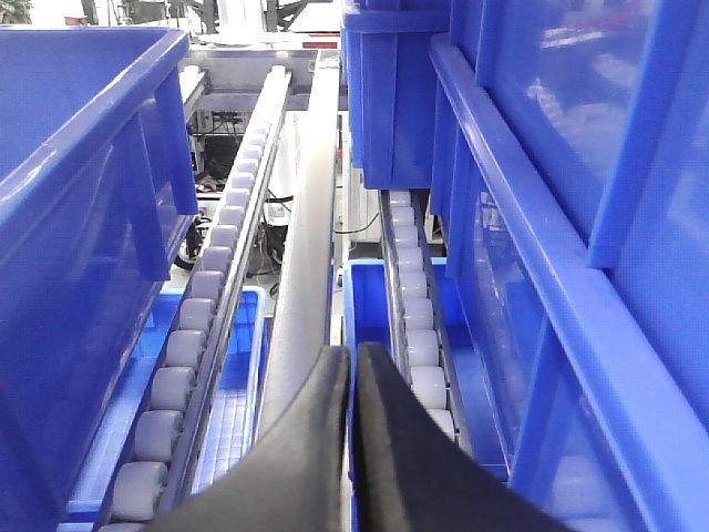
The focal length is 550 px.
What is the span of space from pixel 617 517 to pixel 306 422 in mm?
139

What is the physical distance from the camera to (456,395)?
367mm

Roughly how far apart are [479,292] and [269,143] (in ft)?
1.43

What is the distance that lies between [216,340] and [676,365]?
0.33 metres

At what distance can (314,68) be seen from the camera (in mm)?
959

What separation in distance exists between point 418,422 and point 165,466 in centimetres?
28.8

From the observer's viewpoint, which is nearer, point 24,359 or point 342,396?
point 342,396

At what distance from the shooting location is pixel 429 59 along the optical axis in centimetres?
48.5

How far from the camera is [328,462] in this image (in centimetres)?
7.3

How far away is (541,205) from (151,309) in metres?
0.33

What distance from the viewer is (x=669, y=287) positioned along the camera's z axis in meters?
0.15

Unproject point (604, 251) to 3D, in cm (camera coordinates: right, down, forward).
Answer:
(8.1, 0.1, 18.0)

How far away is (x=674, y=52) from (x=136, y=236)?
1.123 ft

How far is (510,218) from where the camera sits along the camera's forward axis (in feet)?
0.75

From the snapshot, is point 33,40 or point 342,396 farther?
point 33,40

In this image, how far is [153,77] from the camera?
37.4 cm

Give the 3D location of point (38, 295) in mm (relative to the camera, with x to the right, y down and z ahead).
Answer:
(-147, 22, 258)

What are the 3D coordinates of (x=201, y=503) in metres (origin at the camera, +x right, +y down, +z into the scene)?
(-0.017, 0.028, 0.061)

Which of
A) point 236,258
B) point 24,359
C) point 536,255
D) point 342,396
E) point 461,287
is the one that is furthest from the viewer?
point 236,258

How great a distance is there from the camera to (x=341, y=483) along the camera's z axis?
0.226ft

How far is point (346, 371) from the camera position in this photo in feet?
0.34

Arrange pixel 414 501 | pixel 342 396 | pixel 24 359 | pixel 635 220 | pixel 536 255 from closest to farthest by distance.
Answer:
pixel 414 501 → pixel 342 396 → pixel 635 220 → pixel 536 255 → pixel 24 359
